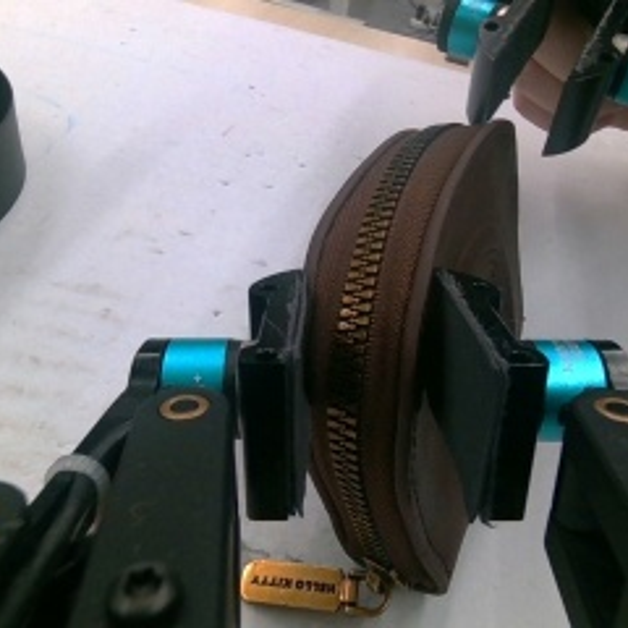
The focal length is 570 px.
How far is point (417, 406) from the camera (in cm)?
9.4
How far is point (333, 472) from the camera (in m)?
0.097
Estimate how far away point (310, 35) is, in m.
0.411
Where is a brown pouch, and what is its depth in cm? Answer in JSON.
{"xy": [422, 215], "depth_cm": 9.8}
